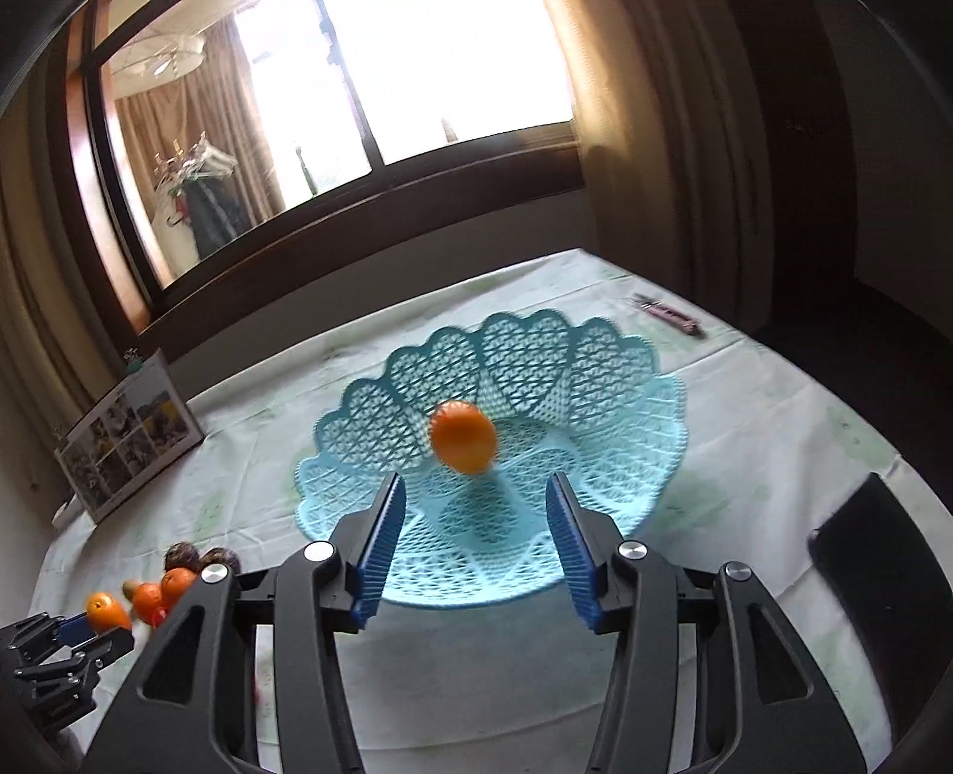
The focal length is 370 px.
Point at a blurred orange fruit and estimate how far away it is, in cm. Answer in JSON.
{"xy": [463, 435], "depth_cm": 21.2}
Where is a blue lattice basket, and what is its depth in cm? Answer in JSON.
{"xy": [626, 429], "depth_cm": 19.3}
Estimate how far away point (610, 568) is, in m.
0.070
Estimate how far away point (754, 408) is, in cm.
19.2
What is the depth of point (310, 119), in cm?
144.2
